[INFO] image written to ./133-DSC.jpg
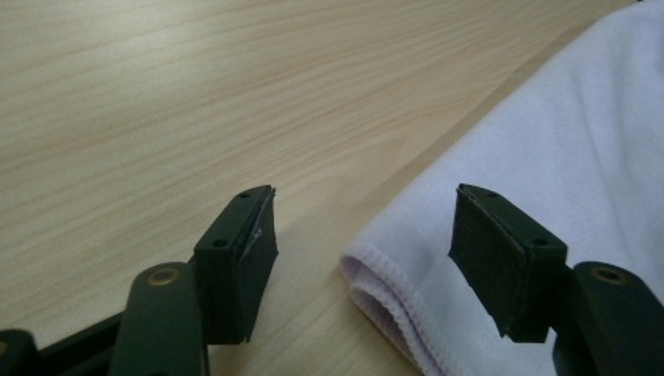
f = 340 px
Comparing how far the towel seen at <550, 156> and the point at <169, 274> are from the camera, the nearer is the point at <169, 274>.
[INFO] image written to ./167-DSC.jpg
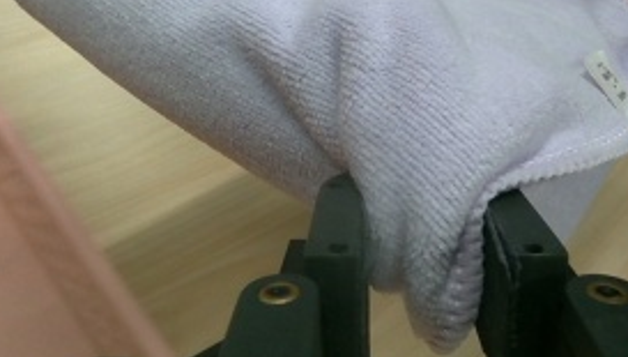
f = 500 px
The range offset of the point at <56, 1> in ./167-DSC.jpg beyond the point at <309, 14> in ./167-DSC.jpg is 1.6 in.
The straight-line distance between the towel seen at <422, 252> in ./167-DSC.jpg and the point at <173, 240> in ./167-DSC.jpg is 8.3 in.
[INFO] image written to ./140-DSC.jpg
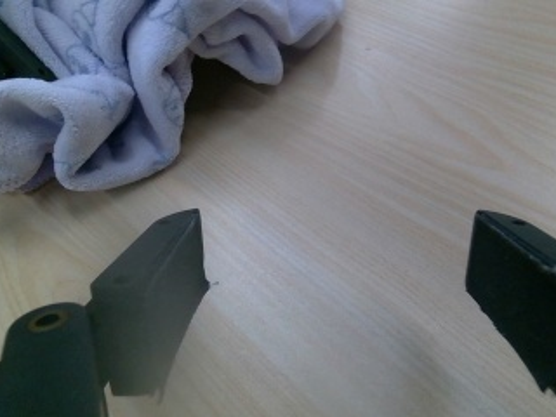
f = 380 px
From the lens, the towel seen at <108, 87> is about 6.8 in away.
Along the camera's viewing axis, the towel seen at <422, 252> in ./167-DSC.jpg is 3.5 in out.
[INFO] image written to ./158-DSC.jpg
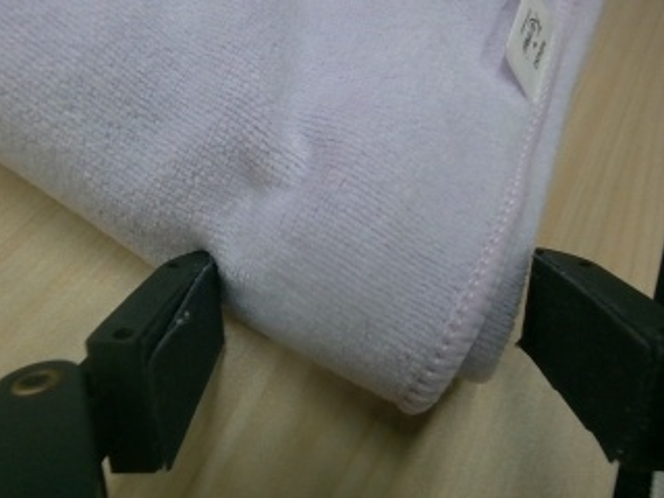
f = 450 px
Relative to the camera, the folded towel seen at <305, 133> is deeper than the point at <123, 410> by 1.2 in.
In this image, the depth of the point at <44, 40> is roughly 3.4 in.
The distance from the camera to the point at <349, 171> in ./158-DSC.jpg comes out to 3.4 in.
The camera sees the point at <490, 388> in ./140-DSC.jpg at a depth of 4.6 in.
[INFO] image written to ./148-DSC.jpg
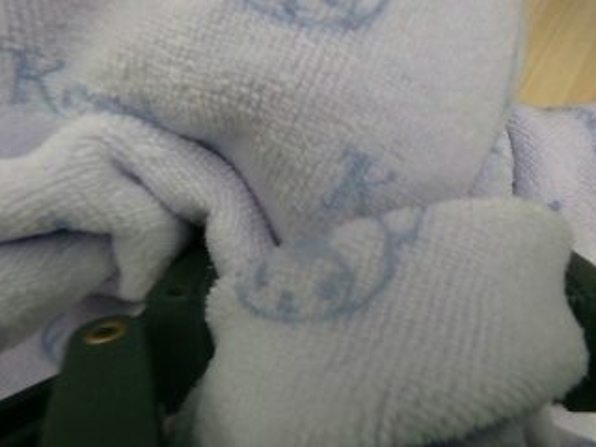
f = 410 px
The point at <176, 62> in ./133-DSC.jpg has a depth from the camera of 6.1 in.
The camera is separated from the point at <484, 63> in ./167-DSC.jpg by 3.7 in.
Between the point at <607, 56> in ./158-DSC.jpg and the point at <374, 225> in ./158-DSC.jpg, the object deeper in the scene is the point at <607, 56> in ./158-DSC.jpg.
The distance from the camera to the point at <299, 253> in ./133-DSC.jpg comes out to 5.0 in.
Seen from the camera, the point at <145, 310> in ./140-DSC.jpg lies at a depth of 2.6 in.
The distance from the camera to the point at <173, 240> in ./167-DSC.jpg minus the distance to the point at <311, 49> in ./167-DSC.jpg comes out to 7.1 in.
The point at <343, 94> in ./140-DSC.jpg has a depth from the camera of 8.2 in.
